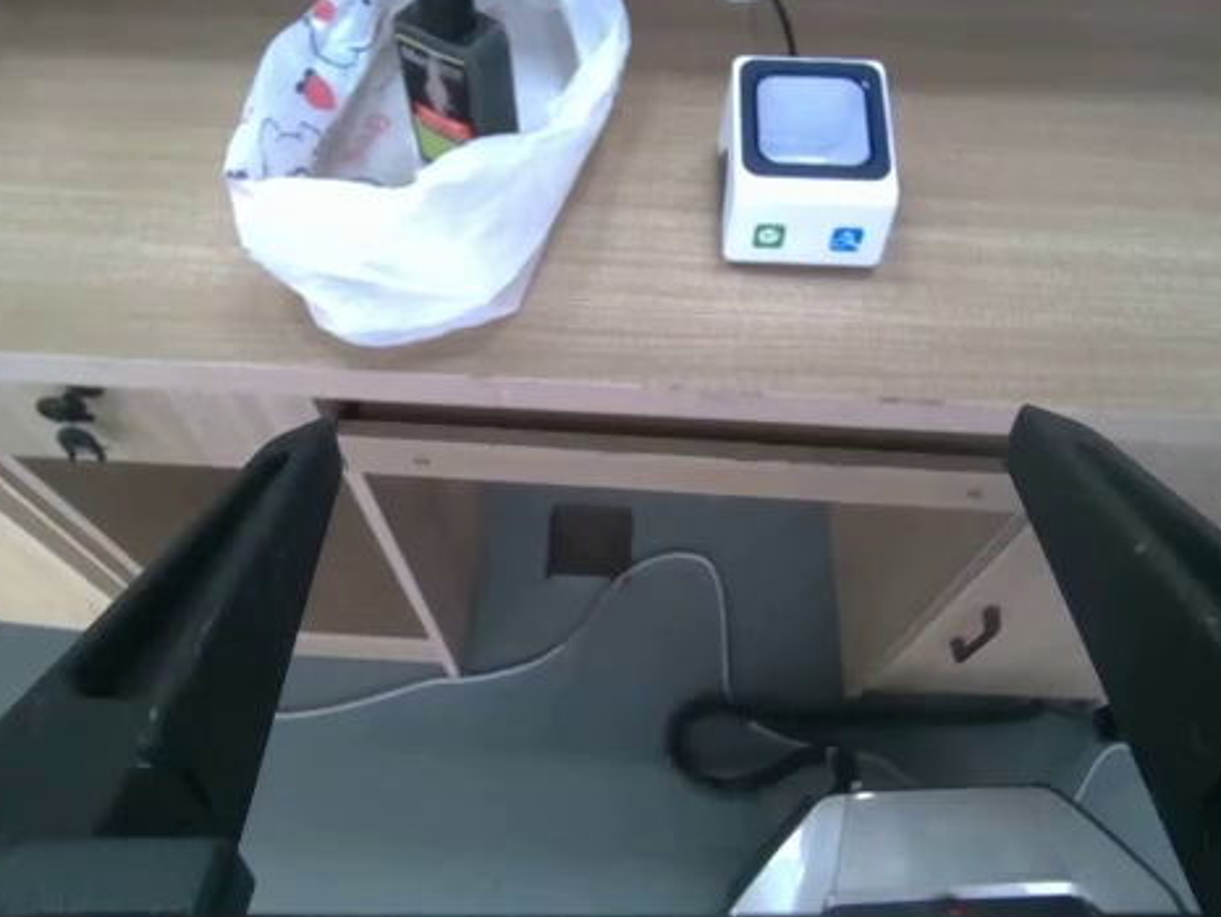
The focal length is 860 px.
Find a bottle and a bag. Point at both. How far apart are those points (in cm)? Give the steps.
Bottle: at (451, 40), depth ~ 47.5 cm
Bag: at (399, 239), depth ~ 43.1 cm
Gap in the image plane ~ 12.6 cm
Depth gap = 47.5 - 43.1 = 4.4 cm
Straight-line distance = sqrt(gap in the image plane**2 + depth gap**2) = sqrt(12.6**2 + 4.4**2) = 13.3 cm
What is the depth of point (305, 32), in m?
0.552
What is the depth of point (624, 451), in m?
0.571
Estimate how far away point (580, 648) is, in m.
1.148
